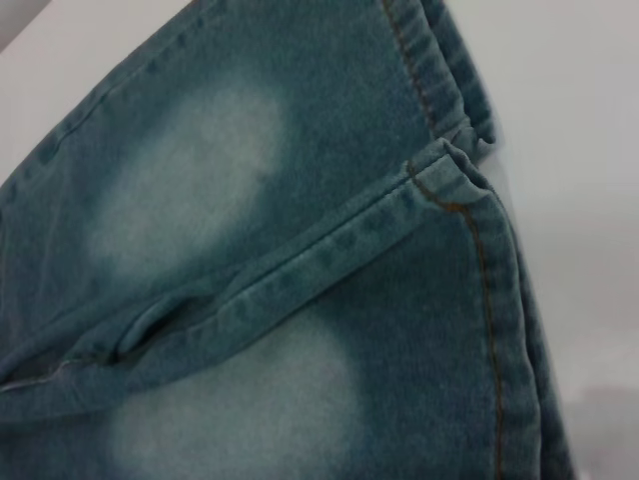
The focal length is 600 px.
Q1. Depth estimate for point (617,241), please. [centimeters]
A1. 21

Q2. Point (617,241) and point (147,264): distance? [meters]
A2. 0.26

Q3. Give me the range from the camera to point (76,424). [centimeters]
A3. 38

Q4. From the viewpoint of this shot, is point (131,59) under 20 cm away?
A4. no

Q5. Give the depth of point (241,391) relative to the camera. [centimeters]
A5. 30

